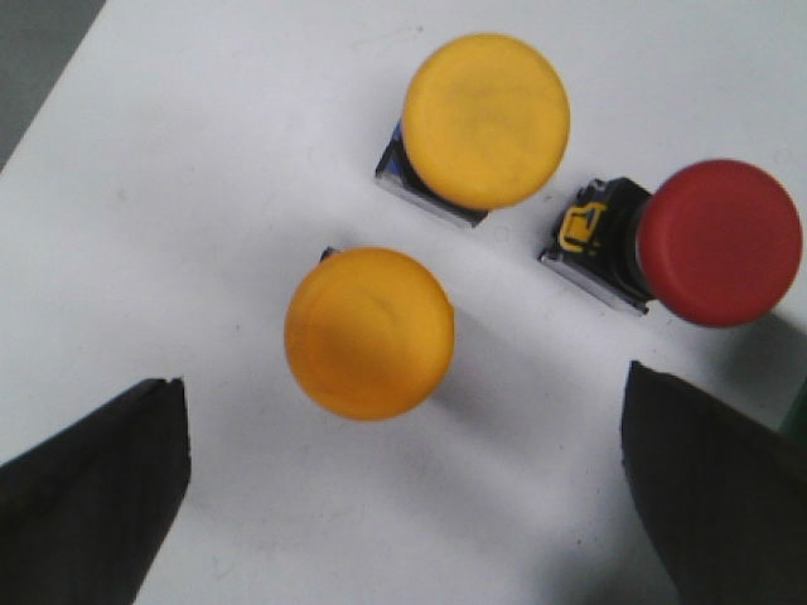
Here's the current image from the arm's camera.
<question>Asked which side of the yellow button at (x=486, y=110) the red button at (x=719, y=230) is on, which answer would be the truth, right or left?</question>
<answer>Right.</answer>
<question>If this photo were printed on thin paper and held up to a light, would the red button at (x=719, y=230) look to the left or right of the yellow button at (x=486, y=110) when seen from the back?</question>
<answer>Left.</answer>
